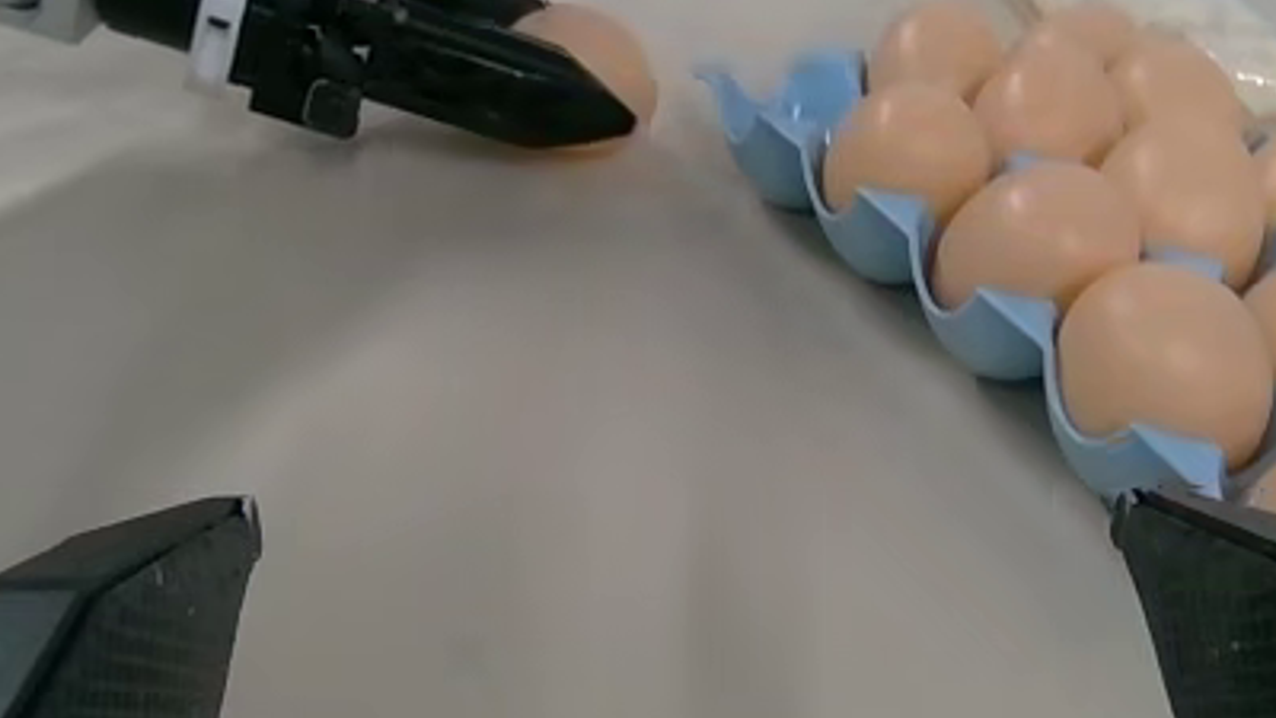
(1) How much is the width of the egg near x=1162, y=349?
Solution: 45 millimeters
